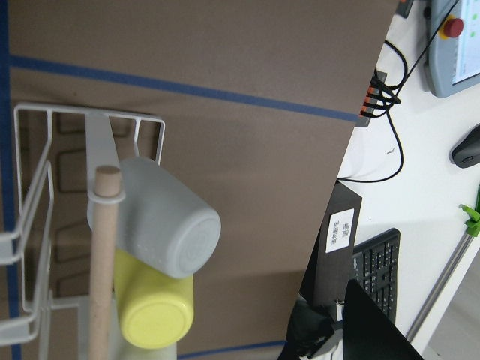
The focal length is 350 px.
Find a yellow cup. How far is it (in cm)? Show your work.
Position in the image: (154, 300)
Edges: (116, 298), (193, 298)
Span in the image = 193 - 116 = 77 px
Real span ≈ 5.8 cm
Distance from the camera = focal length · real span / span in the image = 350 · 5.8 / 77 = 26.4 cm
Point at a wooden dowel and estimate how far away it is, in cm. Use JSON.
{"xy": [109, 175], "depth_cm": 18.9}
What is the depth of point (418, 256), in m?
0.868
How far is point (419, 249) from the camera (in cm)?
85.4
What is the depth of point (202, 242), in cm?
25.4
